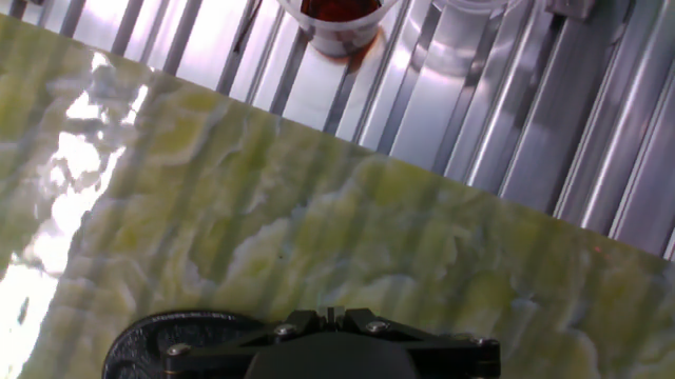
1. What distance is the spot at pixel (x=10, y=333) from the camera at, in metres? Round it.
Roughly 0.34 metres from the viewpoint.
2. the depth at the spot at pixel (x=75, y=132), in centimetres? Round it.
About 33 centimetres from the camera.
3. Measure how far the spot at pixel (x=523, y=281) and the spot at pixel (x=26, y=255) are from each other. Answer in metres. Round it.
I get 0.34 metres.
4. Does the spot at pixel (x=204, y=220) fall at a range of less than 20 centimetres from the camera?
no
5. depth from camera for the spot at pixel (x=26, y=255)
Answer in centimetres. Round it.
It's roughly 34 centimetres from the lens.
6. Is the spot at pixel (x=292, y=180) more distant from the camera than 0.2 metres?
yes
